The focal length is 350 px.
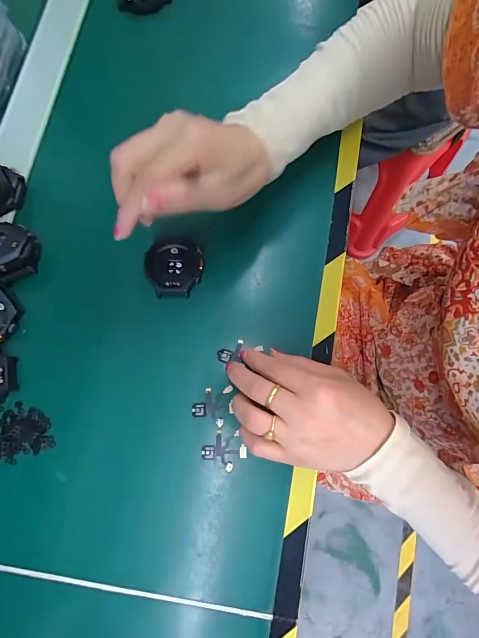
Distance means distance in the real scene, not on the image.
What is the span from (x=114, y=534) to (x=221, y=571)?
0.279 ft

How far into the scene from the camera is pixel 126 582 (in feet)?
0.797

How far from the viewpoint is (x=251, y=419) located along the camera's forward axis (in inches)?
9.56

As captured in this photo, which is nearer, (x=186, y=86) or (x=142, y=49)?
(x=142, y=49)

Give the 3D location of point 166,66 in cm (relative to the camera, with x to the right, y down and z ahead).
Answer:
(-12.7, -44.3, 66.2)

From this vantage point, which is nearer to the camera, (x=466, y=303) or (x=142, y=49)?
(x=466, y=303)

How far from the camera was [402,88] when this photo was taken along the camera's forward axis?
335 millimetres

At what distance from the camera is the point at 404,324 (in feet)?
1.333

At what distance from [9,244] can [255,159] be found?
20.9cm

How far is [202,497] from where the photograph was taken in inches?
10.35

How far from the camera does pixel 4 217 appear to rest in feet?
1.080

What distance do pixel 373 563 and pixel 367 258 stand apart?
0.903 metres

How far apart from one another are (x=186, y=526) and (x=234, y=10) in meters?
0.794

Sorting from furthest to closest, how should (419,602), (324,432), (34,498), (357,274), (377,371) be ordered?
(419,602)
(357,274)
(377,371)
(34,498)
(324,432)

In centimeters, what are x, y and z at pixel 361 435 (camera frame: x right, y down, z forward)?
(8.7, 8.3, 23.6)

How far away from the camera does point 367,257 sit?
1.122 m

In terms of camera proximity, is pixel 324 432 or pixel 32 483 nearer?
pixel 324 432

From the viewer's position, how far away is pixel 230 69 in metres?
0.773

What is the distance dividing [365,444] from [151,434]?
0.164 metres

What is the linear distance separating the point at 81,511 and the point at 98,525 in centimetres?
1.7

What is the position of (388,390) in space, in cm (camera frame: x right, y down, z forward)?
(18.3, 8.9, 41.2)

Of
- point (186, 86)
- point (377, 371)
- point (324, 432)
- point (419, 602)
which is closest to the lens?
point (324, 432)

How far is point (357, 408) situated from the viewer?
237mm
